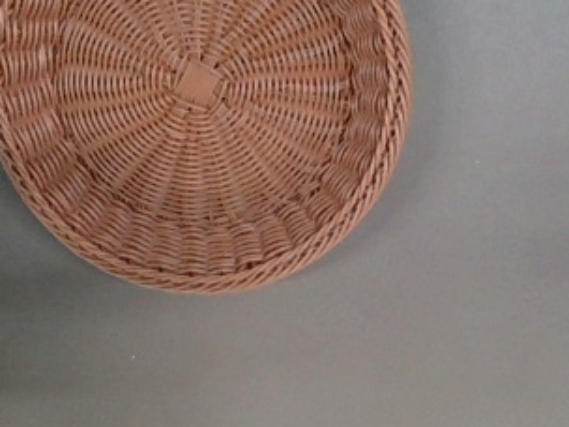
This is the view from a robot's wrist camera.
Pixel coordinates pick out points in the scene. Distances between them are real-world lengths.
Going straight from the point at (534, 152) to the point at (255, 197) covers 21.2 centimetres.
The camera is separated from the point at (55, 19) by 51.8 centimetres.
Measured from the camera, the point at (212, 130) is 53.6 centimetres away.
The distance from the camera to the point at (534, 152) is 55.2 centimetres.
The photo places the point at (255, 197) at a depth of 55.1 centimetres.
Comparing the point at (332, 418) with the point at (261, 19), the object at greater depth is the point at (332, 418).
